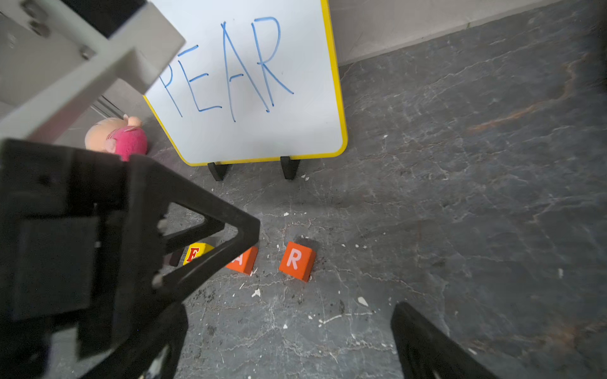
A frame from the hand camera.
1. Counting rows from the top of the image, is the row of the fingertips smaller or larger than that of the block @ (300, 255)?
larger
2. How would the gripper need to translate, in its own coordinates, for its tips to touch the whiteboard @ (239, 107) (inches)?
2.8 inches left, 2.2 inches up, 8.7 inches forward
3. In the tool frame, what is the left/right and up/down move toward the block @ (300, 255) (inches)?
0.3 inches right, 2.6 inches down
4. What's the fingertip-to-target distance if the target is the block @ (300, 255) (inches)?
4.8 inches
